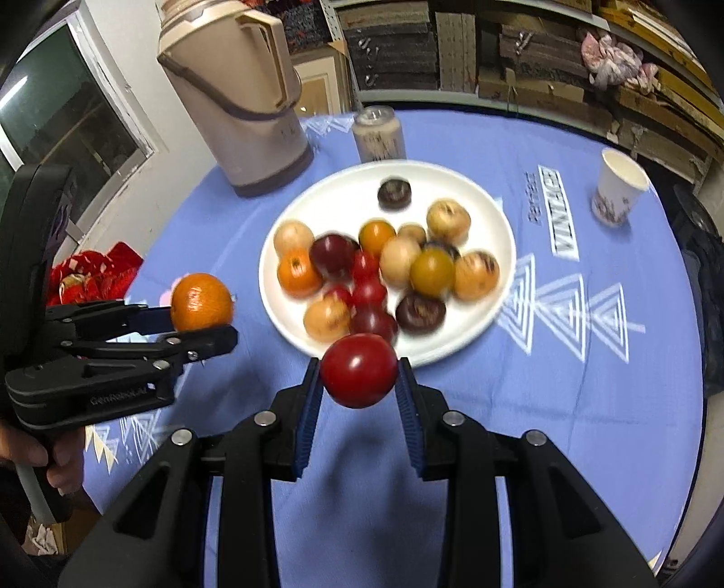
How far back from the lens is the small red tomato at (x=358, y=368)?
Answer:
10.4 cm, roughly.
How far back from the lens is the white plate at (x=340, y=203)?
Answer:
33.8 cm, roughly.
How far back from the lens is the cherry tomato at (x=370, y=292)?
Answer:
23.7 cm, roughly.
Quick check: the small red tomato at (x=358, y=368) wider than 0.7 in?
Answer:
Yes.
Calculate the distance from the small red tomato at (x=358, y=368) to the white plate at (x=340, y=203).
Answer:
27.6 cm
